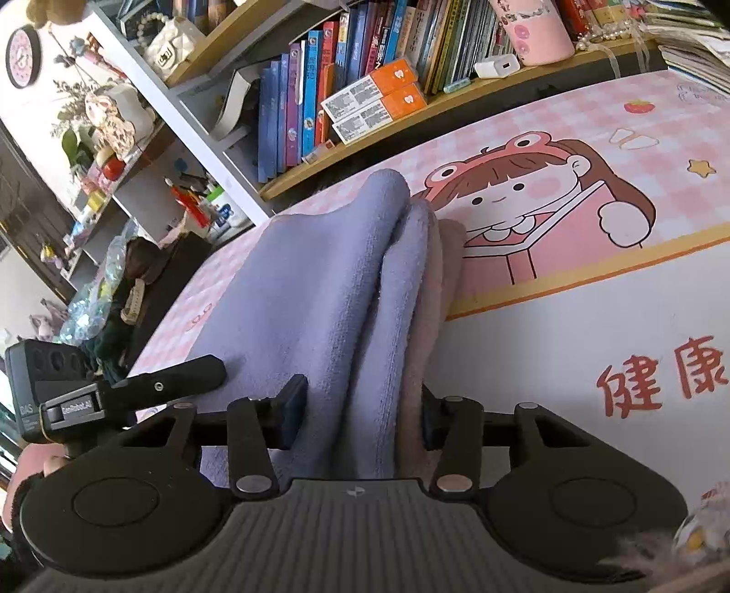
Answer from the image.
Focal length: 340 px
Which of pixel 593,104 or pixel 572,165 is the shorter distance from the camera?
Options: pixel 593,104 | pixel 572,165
pixel 572,165
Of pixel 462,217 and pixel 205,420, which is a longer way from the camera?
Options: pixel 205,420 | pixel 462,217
pixel 462,217
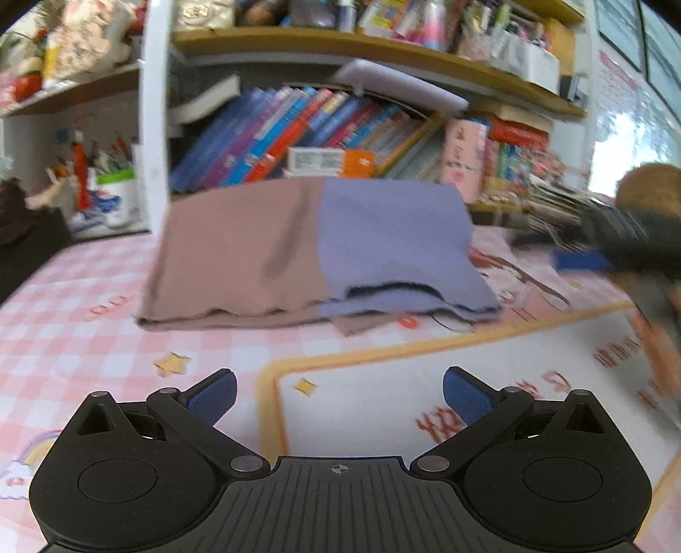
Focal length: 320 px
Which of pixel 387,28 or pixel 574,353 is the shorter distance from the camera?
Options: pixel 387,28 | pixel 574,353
pixel 574,353
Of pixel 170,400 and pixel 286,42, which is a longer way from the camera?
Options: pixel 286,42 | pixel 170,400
pixel 286,42
